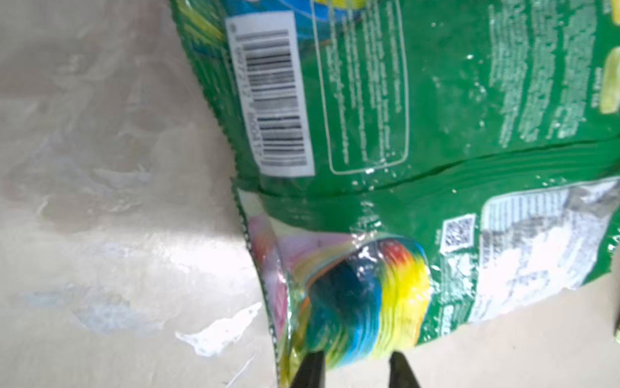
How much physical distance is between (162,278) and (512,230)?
0.12 m

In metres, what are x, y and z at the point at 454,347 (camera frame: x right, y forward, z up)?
(0.071, 0.158, -0.070)

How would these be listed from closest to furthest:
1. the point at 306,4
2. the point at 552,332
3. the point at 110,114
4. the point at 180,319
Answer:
the point at 306,4 → the point at 110,114 → the point at 180,319 → the point at 552,332

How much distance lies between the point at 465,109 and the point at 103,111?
0.324 ft

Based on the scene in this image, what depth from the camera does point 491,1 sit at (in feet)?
0.24

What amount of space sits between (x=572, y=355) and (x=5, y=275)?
0.26 meters

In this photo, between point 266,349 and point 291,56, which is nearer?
point 291,56

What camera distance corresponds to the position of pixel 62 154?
0.343ft

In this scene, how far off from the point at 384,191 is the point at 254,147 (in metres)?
0.03

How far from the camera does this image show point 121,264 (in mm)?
120

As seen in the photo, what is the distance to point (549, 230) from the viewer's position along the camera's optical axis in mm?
96

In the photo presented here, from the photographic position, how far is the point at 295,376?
0.09 m

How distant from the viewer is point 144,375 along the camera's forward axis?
5.39 inches

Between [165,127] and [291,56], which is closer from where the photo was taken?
[291,56]

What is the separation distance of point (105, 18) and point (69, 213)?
55mm

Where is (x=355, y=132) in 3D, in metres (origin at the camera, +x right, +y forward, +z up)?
(0.011, 0.077, 0.014)

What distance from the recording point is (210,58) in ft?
0.26

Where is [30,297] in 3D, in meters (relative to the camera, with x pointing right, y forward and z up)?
(-0.087, 0.120, -0.030)

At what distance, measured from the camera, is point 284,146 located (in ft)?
0.26

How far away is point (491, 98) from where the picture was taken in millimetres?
79

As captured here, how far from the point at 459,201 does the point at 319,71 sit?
0.05 m

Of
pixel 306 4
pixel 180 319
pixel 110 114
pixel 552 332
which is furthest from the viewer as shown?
pixel 552 332
